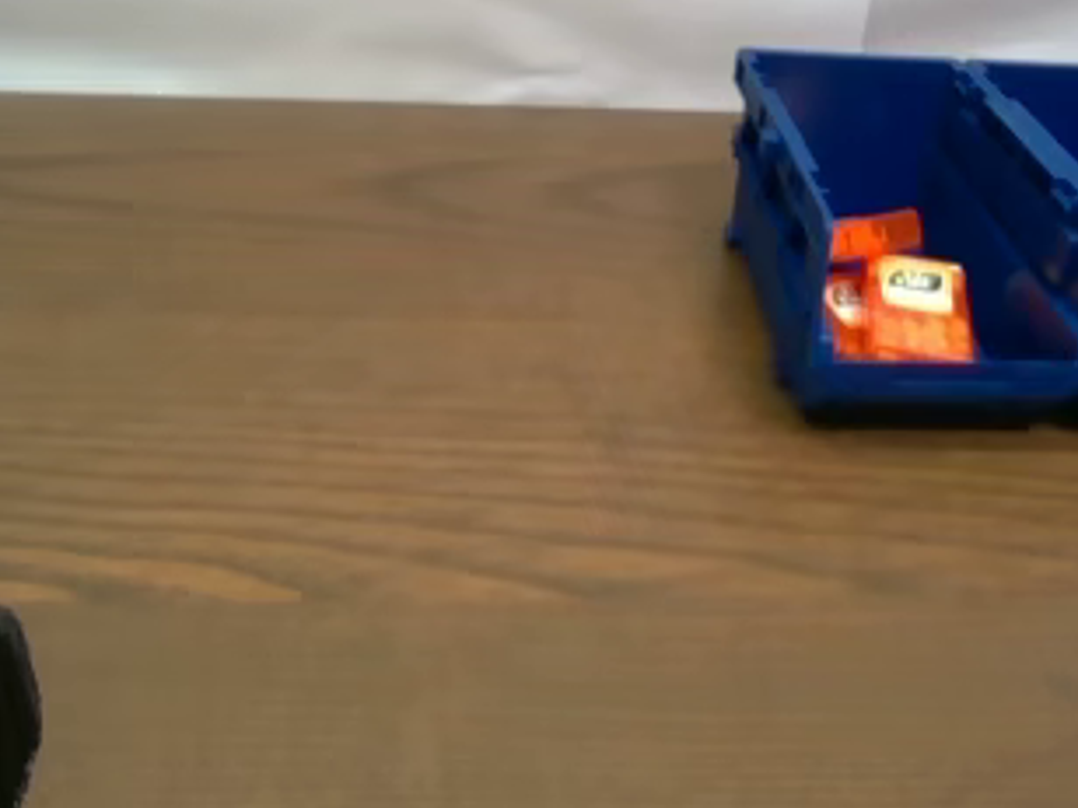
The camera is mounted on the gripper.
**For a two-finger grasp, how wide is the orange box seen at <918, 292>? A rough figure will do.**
Best guess: 4 centimeters.

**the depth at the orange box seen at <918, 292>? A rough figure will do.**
41 centimeters or so.

